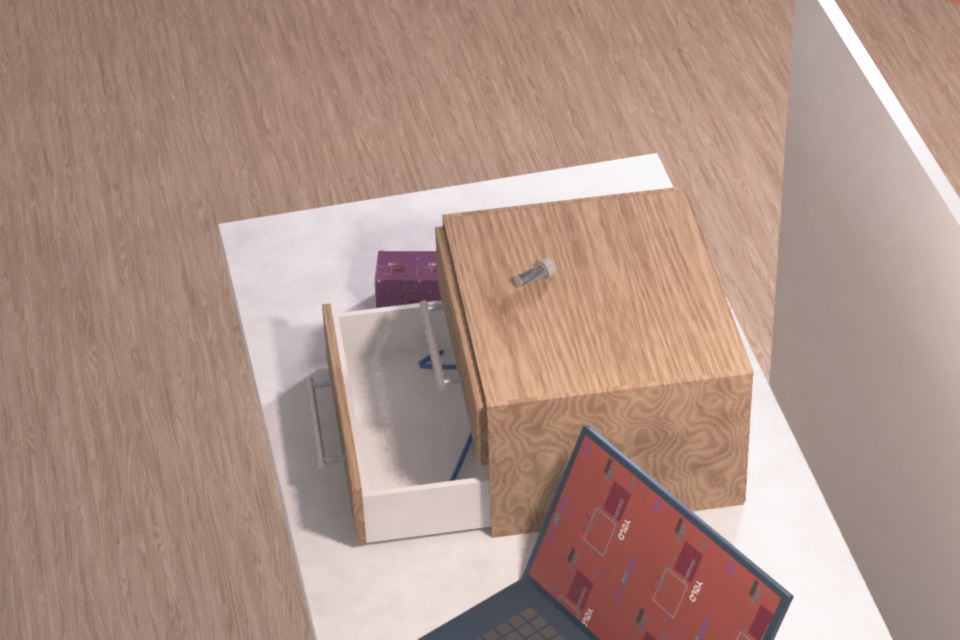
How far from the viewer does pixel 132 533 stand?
4.066 meters

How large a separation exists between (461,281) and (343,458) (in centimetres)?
26.8

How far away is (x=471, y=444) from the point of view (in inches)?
121.46

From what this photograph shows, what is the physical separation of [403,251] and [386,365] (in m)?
0.181

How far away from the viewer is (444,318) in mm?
3200

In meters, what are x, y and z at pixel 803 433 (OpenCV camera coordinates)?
(0.515, 0.181, 3.799)

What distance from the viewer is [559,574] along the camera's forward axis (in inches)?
112.38

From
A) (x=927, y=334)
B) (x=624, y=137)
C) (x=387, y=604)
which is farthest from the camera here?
(x=624, y=137)

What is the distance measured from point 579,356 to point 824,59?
28.91 inches

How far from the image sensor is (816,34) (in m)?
3.392

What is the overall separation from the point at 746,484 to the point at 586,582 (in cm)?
28.3

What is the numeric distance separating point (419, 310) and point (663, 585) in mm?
623

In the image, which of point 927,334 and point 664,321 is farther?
point 927,334

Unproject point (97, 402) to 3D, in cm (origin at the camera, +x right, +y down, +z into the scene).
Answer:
(-69.3, 14.9, 432.3)

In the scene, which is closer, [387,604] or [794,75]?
[387,604]

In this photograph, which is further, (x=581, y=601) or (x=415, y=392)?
(x=415, y=392)

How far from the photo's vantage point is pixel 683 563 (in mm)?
2711

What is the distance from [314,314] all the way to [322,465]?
37.0cm

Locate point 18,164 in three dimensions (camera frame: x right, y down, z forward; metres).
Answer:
(-0.945, -0.318, 4.885)

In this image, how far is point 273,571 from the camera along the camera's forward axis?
13.084 ft

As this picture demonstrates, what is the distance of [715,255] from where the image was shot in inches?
180.86

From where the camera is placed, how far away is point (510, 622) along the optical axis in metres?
2.844

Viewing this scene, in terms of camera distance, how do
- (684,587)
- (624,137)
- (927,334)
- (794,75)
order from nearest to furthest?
(684,587), (927,334), (794,75), (624,137)
